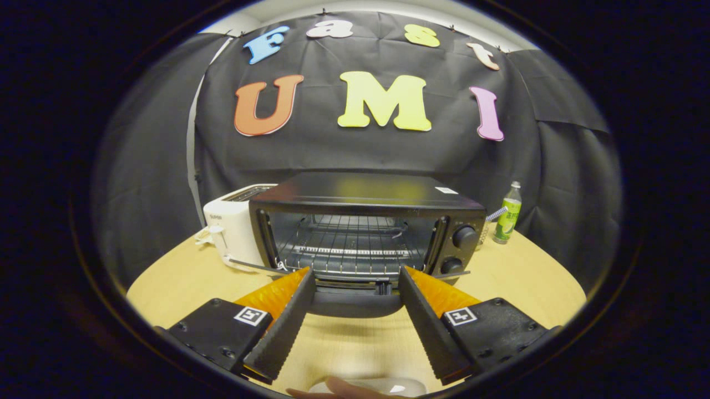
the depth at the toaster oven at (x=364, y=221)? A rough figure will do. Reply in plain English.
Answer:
About 44cm from the camera.
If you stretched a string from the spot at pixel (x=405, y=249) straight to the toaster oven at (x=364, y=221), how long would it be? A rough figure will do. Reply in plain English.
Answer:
My estimate is 14cm.
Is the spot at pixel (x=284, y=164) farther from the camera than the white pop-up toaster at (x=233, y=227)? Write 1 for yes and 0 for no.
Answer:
1
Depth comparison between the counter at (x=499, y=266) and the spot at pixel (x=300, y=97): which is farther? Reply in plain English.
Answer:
The spot at pixel (x=300, y=97) sits farther back.
